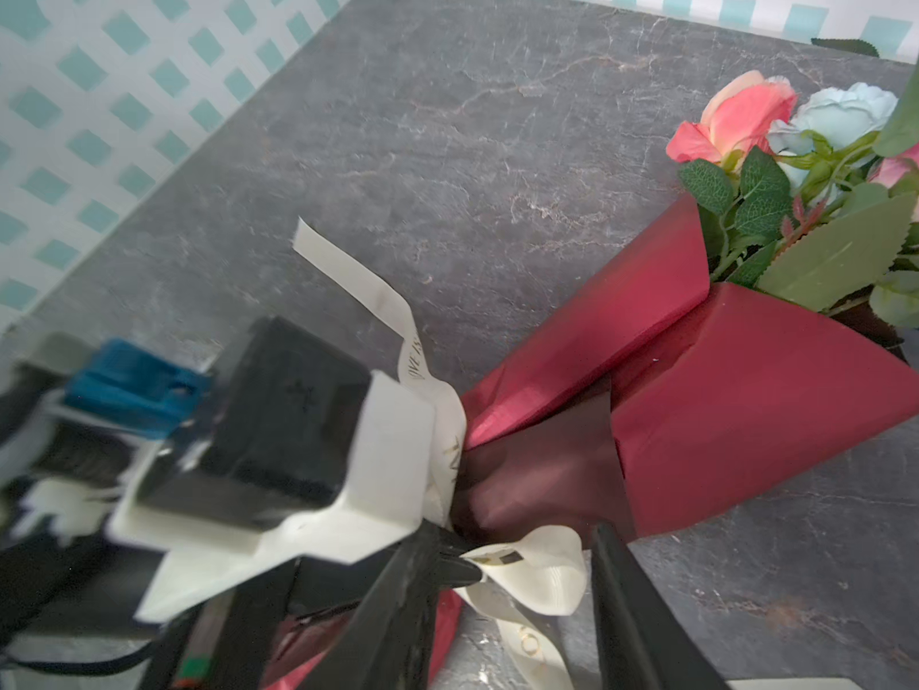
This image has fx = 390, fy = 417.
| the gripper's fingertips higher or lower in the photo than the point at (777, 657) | higher |
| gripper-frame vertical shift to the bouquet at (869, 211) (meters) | up: 0.052 |
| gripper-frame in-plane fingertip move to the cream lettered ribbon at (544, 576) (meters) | right: 0.014, down: 0.065 |
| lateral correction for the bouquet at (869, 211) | right |
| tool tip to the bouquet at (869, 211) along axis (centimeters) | 12.0 |
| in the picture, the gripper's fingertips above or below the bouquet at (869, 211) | below |
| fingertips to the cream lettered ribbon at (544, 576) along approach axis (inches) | 1.4 |
